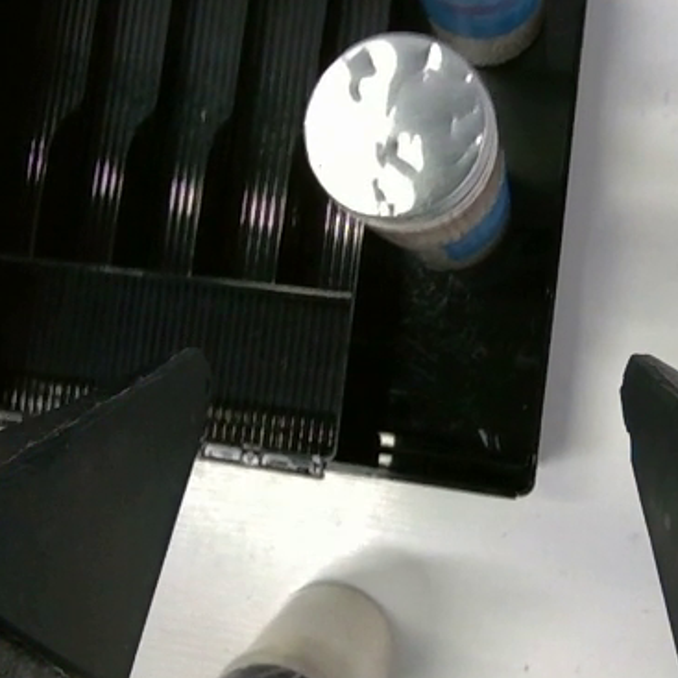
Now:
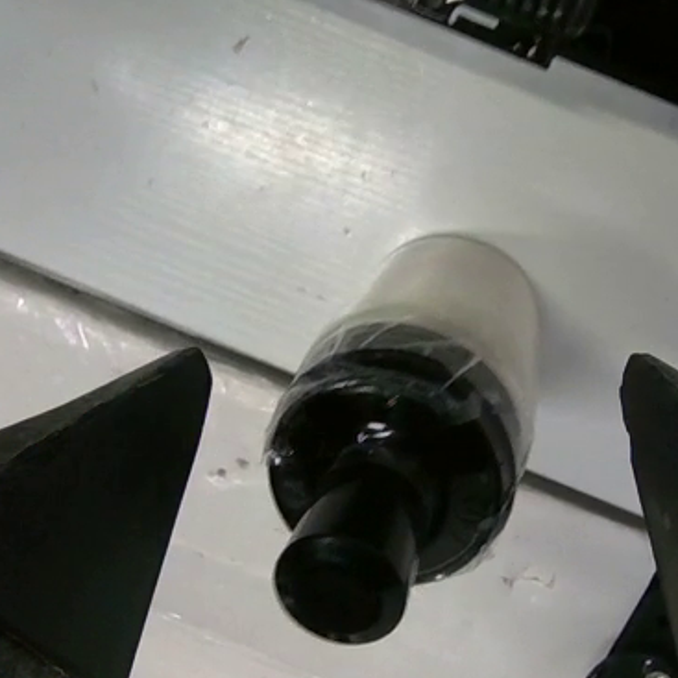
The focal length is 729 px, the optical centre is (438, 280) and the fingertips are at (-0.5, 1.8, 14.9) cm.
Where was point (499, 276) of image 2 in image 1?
[347, 609]
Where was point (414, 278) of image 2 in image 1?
[283, 624]
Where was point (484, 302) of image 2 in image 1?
[328, 635]
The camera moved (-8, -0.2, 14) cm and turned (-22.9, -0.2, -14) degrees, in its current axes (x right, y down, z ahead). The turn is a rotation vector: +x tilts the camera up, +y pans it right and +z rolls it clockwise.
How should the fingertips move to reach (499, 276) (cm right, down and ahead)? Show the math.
Same point in image 1: (347, 609)
Lens distortion: small
With the camera's turn undone = (347, 609) rotated by (22.9, 0.2, 14) degrees = (320, 272)
Disparity in x = 320 - 499 = -179 px
Pixels from centre = 320 - 438 = -118 px
Depth = (focal length * move right - pixels from centre * move ahead) / disparity = (729 * (-8) - (-118) * 14) / (-179) = (-5832 - (-1652)) / (-179) = -4180 / (-179) = 23.4 cm
Right of the camera = (x - centre x) * depth / focal length = (499 - 438) * 23.4 / 729 = 2.0 cm
Down from the camera = (y - centre y) * depth / focal length = (276 - 280) * 23.4 / 729 = -0.1 cm
From the fingertips = (right, down, depth) - fingertips = (2.0, -0.1, 23.4) - (-0.5, 1.8, 14.9) = (2.5, -1.9, 8.5) cm
Between the fingers? no
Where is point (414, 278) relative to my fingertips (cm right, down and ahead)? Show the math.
Same point in image 1: (283, 624)
Lens distortion: small
With the camera's turn undone = (283, 624) rotated by (22.9, 0.2, 14) degrees = (261, 271)
Disparity in x = 261 - 414 = -153 px
Pixels from centre = 261 - 438 = -177 px
Depth = (focal length * move right - pixels from centre * move ahead) / disparity = (729 * (-8) - (-177) * 14) / (-153) = (-5832 - (-2478)) / (-153) = -3354 / (-153) = 21.9 cm
Right of the camera = (x - centre x) * depth / focal length = (414 - 438) * 21.9 / 729 = -0.7 cm
Down from the camera = (y - centre y) * depth / focal length = (278 - 280) * 21.9 / 729 = -0.1 cm
From the fingertips = (right, down, depth) - fingertips = (-0.7, -0.1, 21.9) - (-0.5, 1.8, 14.9) = (-0.2, -1.9, 7.0) cm
Between the fingers? no
